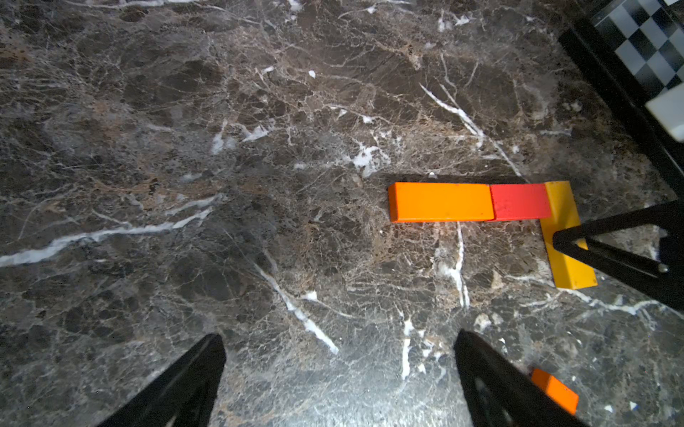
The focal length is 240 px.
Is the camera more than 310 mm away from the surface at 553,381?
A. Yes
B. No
B

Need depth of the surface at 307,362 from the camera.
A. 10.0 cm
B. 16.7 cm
B

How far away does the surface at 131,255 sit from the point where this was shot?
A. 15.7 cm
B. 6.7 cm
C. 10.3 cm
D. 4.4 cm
A

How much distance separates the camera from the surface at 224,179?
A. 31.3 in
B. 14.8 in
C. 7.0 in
C

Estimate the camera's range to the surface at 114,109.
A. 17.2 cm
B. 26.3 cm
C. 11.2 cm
A

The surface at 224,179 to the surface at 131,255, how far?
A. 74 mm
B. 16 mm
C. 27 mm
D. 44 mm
A

